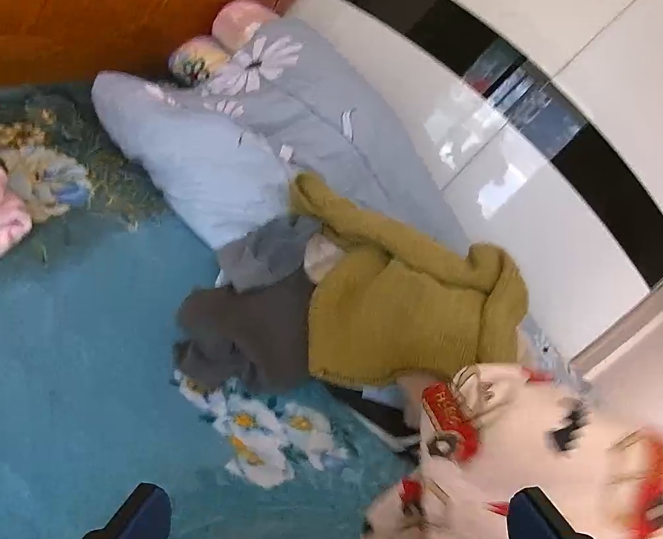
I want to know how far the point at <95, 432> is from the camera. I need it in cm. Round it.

30 cm.

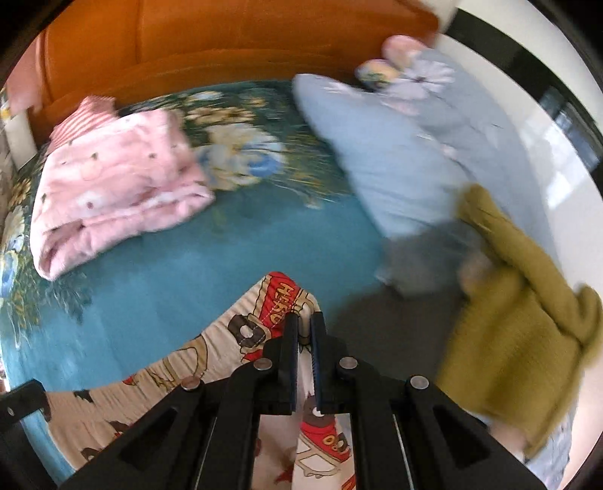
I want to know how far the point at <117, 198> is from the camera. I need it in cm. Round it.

22 cm.

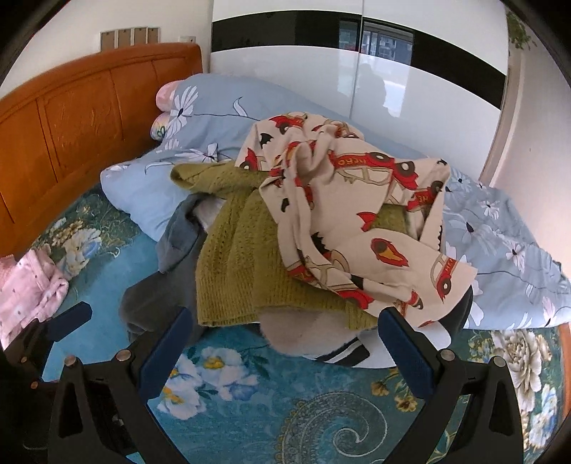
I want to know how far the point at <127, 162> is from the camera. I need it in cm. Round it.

55 cm.

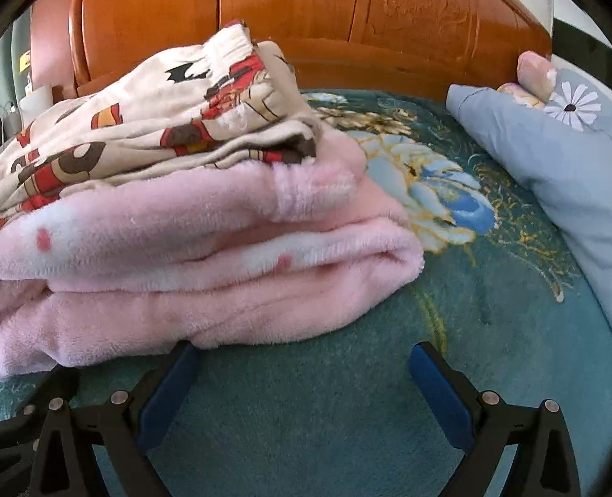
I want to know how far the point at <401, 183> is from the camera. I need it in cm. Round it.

21 cm.

